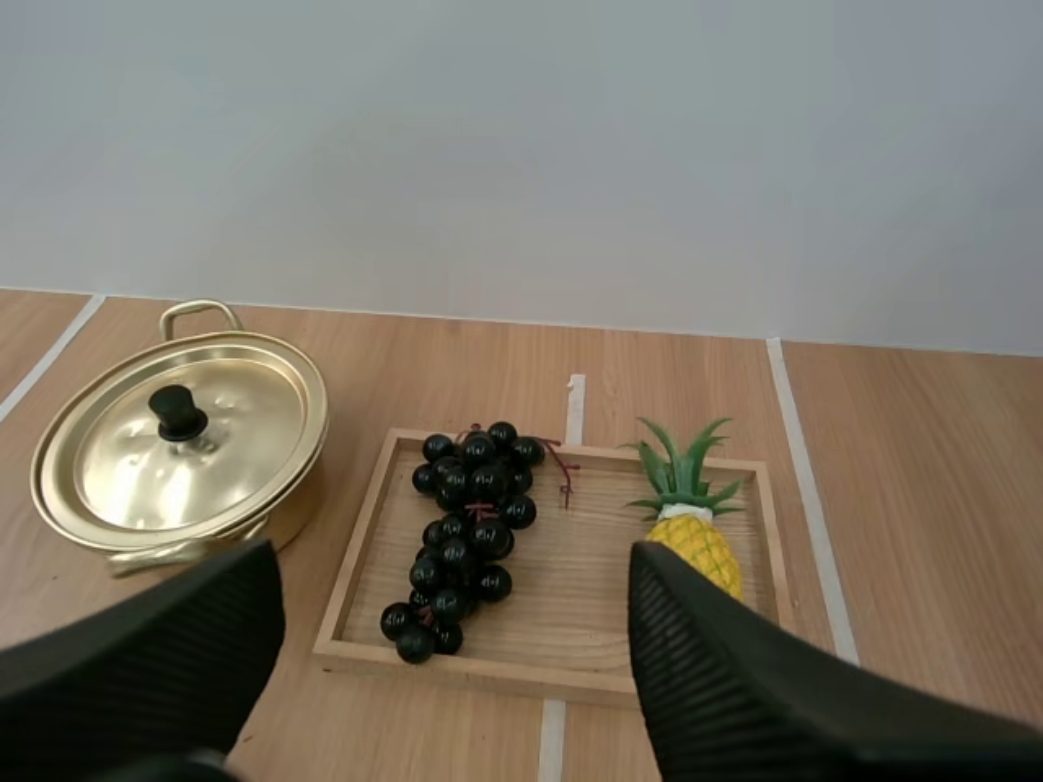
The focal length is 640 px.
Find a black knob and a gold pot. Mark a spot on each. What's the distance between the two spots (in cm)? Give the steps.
Black knob: at (183, 419), depth ≈ 36.8 cm
Gold pot: at (183, 456), depth ≈ 36.6 cm
Difference across the image ≈ 2.2 cm
Depth difference = 36.8 - 36.6 = 0.2 cm
Distance = sqrt(difference across the image^2 + depth difference^2) = sqrt(2.2^2 + 0.2^2) = 2.2 cm
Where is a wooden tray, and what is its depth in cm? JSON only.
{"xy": [551, 642], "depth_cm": 35.9}
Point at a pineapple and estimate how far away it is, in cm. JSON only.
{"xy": [686, 509], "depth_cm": 36.2}
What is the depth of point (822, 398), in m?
0.491
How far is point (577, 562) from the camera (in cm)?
39.2
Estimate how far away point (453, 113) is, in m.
0.422
